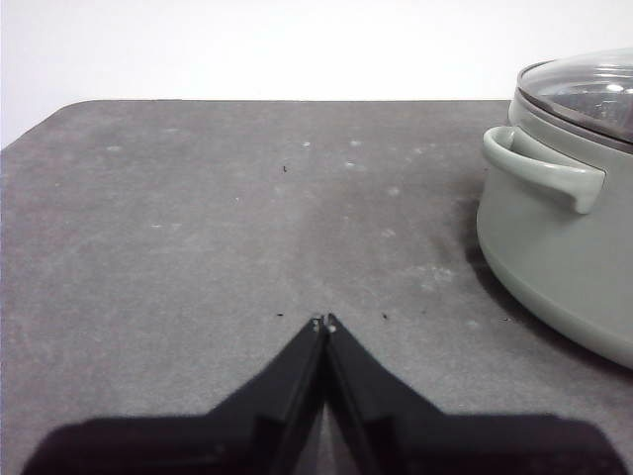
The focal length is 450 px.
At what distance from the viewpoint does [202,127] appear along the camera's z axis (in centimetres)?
64.5

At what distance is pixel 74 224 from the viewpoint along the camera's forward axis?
0.411 m

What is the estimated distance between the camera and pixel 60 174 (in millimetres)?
498

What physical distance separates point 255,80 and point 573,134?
23.96 inches

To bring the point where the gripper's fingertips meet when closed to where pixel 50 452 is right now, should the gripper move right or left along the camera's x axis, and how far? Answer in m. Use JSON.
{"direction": "left", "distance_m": 0.032}

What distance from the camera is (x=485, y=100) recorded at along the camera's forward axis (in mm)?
779

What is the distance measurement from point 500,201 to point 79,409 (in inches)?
11.29

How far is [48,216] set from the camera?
423 millimetres

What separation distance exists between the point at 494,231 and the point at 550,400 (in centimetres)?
11.4

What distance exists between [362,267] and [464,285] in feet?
0.262

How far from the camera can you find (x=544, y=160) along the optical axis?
0.253 metres

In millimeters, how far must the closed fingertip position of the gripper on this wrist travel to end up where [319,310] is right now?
190

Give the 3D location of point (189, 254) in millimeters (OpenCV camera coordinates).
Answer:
(-112, 14, 374)

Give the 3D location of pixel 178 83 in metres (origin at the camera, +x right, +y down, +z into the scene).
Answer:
(-0.241, -0.257, 0.750)

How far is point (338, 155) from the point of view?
0.562 meters

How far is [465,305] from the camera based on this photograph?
328 millimetres

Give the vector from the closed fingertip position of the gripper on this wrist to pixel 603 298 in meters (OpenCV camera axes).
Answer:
(0.153, 0.006, 0.114)

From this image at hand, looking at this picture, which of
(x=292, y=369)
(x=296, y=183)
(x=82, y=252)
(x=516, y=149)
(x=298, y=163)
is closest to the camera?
(x=292, y=369)

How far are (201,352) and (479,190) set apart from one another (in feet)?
1.124

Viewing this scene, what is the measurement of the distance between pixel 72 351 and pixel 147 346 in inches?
1.79

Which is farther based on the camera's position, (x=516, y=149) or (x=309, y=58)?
(x=309, y=58)

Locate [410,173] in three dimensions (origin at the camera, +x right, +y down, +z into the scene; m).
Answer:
(0.101, -0.075, 0.522)

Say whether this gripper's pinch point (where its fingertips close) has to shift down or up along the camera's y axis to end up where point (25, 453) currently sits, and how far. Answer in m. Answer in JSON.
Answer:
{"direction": "down", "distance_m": 0.082}

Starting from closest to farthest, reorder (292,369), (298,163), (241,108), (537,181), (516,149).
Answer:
(292,369) → (537,181) → (516,149) → (298,163) → (241,108)

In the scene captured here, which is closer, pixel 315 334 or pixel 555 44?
pixel 315 334

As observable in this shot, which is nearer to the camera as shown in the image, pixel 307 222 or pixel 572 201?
pixel 572 201

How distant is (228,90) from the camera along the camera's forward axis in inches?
29.97
